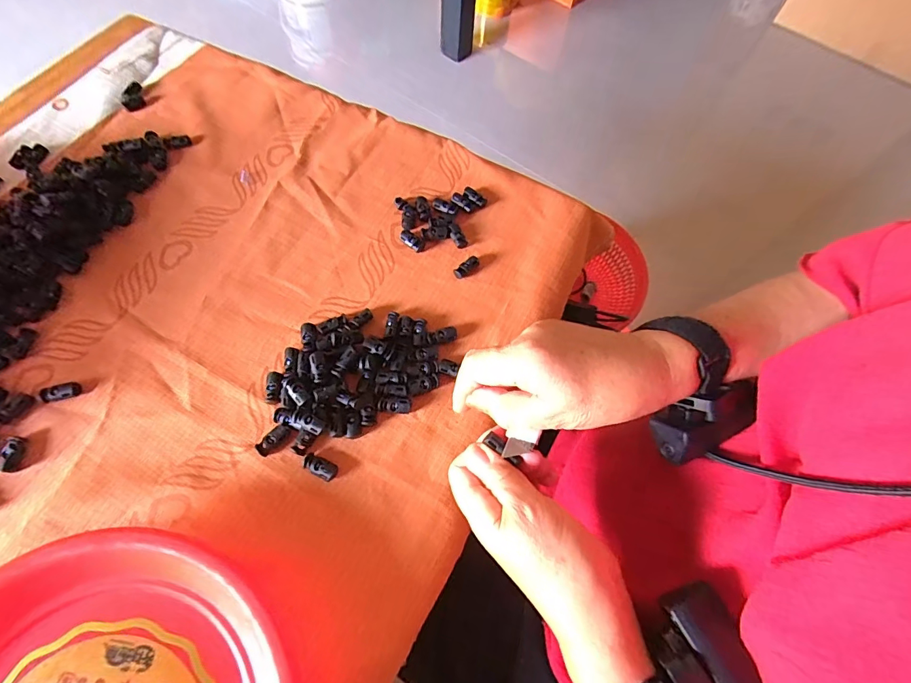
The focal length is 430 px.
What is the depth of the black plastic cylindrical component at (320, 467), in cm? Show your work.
Opposite edges: (304, 458), (336, 476)
True span ≈ 3.0 cm
Span in the image = √((336 - 304)² + (476 - 458)²) = 37 px
Distance from the camera = focal length × true span / span in the image = 430 × 3.0 / 37 = 34.9 cm
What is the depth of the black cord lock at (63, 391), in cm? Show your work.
Opposite edges: (38, 397), (82, 387)
True span ≈ 3.8 cm
Span in the image = √((82 - 38)² + (397 - 387)²) = 45 px
Distance from the camera = focal length × true span / span in the image = 430 × 3.8 / 45 = 36.3 cm
